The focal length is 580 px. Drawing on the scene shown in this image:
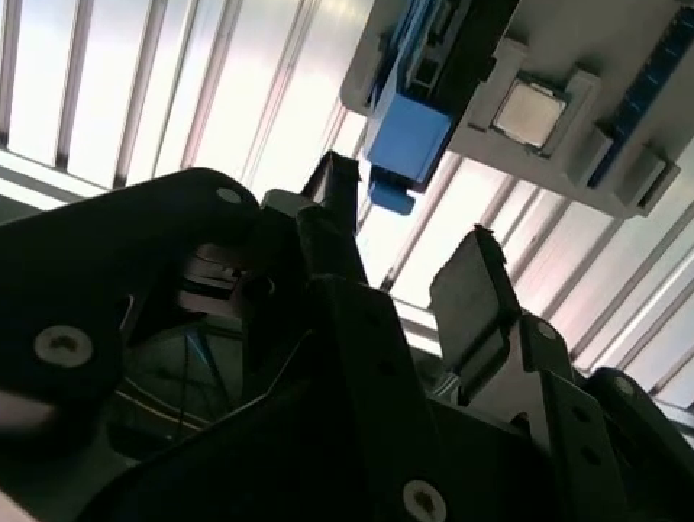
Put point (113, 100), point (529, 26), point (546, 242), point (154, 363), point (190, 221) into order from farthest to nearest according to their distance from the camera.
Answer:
point (154, 363)
point (546, 242)
point (113, 100)
point (529, 26)
point (190, 221)

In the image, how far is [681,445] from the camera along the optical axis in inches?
3.97

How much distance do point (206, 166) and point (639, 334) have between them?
341 millimetres

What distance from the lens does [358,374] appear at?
78 millimetres

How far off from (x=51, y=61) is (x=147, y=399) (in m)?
1.396

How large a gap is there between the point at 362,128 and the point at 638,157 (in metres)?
0.171

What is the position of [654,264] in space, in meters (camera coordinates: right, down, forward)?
(0.217, 0.003, 0.397)

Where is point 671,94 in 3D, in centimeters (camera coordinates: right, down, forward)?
(19.1, -9.7, 32.8)

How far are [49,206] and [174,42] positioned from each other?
0.506 feet

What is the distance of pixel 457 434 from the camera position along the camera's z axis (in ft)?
0.283

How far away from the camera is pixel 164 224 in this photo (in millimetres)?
93

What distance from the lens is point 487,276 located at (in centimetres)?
13.1

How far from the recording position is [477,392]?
0.118m

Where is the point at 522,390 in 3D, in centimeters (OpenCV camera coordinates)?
(3.1, 2.3, 10.1)

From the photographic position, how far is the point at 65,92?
1.201ft

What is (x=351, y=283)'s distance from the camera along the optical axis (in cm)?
9.5

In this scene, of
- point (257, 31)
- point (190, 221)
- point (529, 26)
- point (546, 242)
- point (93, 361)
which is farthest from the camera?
point (546, 242)

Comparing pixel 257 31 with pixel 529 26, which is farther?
pixel 257 31

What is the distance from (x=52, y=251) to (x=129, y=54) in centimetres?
31.2

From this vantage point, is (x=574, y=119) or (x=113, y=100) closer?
(x=574, y=119)

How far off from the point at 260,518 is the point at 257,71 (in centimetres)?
32.3

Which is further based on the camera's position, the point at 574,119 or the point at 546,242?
the point at 546,242

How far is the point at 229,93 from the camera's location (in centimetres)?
35.8
